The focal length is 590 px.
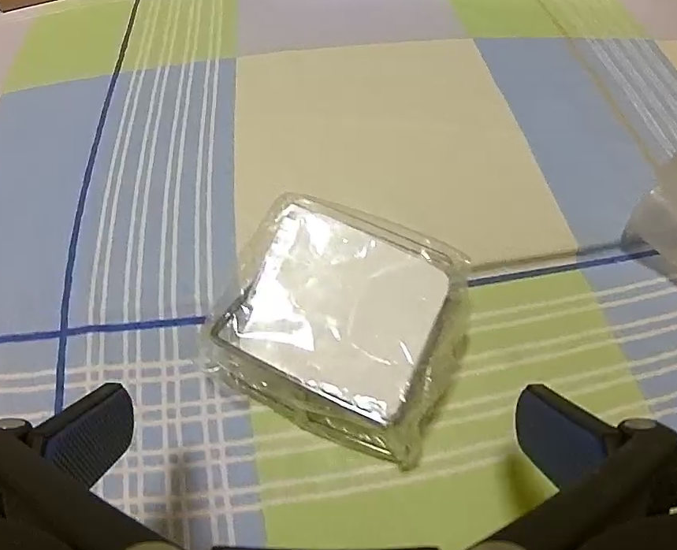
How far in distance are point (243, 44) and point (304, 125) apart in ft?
0.278

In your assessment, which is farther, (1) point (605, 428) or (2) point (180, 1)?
(2) point (180, 1)

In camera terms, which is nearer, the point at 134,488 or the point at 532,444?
the point at 532,444

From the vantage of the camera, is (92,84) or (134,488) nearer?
(134,488)

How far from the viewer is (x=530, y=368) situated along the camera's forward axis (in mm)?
210

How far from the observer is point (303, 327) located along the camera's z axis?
0.608ft

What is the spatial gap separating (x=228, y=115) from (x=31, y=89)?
0.428ft

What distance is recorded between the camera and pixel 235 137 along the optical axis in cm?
27.9

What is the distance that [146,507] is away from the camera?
6.94 inches

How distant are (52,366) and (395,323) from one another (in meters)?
0.130

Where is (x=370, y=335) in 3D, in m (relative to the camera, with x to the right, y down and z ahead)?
(0.010, 0.019, 0.184)

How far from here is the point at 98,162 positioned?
0.267 metres

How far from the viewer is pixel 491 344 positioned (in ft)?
0.710

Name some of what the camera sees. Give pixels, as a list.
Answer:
- clear square plastic box [339, 327]

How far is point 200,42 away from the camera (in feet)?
1.080

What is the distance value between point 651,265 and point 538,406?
0.496 ft

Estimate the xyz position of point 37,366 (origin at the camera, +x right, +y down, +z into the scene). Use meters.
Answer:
(-0.116, 0.036, 0.204)

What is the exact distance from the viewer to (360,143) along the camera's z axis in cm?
27.9
